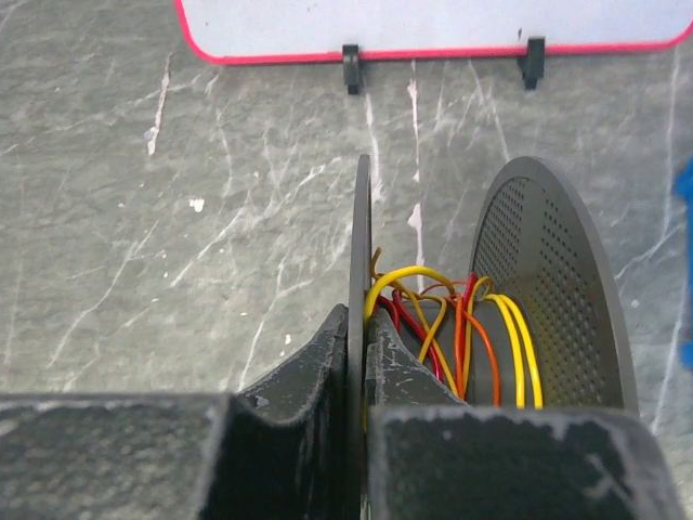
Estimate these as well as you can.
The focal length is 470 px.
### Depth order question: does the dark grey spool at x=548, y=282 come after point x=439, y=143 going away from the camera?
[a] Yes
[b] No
b

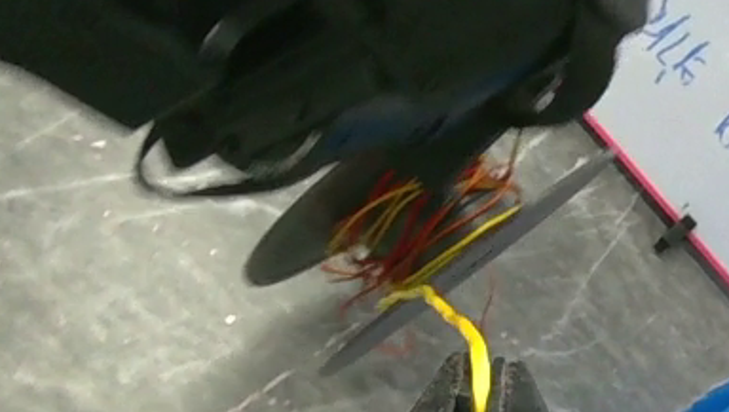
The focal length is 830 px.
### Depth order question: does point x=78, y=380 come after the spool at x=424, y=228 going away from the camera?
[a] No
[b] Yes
b

